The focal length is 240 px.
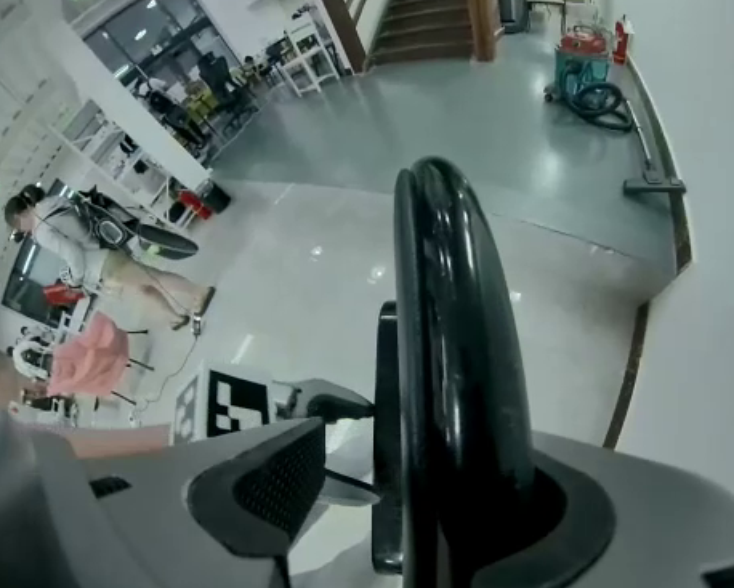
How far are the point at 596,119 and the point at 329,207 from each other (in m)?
1.640

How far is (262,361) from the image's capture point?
1.318m

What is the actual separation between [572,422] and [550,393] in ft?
0.470

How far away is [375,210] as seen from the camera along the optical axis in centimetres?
123.4

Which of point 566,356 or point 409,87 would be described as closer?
point 566,356

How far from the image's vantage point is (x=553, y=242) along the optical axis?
721 millimetres

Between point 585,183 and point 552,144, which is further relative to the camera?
point 552,144

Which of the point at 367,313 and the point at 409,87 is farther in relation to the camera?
the point at 409,87

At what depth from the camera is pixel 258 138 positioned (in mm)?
2223

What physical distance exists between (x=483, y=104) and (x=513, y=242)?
98.5cm

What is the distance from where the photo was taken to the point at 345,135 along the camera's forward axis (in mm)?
1490

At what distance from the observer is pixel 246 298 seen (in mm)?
1601

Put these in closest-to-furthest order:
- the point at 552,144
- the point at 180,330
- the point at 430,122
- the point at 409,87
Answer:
the point at 552,144
the point at 430,122
the point at 409,87
the point at 180,330

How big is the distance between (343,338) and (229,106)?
3.952 meters

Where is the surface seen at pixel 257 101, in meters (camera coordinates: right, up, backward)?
(-1.939, 3.236, -3.401)

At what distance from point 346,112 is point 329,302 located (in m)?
1.523

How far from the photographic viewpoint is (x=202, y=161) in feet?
9.357

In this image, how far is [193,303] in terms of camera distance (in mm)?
1883

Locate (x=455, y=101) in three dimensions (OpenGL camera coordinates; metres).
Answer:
(0.527, 1.239, -1.250)

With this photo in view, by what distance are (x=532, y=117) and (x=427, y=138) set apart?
1.985 ft

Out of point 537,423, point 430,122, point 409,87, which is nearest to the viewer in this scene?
point 537,423

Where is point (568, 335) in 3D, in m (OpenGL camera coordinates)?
(0.794, -0.163, -0.760)

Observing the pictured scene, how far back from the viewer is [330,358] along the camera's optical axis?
3.772 feet
